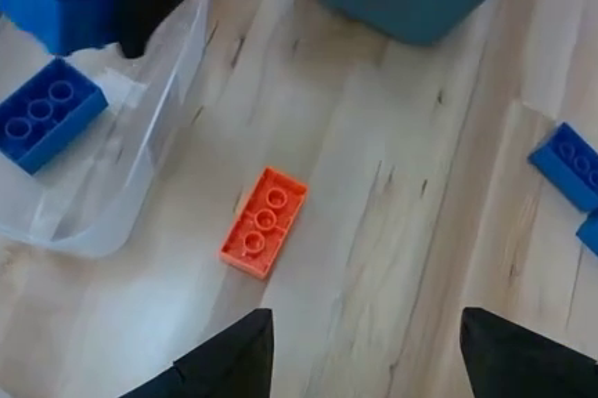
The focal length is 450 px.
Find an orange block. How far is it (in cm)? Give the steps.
Pixel: (263, 220)
Endpoints: (240, 270), (286, 175)
Size in pixels = sqrt((286 - 240)^2 + (270 - 175)^2) = 106 px
True size ≈ 6.7 cm
Depth = focal length * true size / size in pixels = 450 * 6.7 / 106 = 28.4 cm
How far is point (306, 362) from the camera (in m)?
0.286
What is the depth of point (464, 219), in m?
0.332
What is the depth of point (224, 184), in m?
0.297
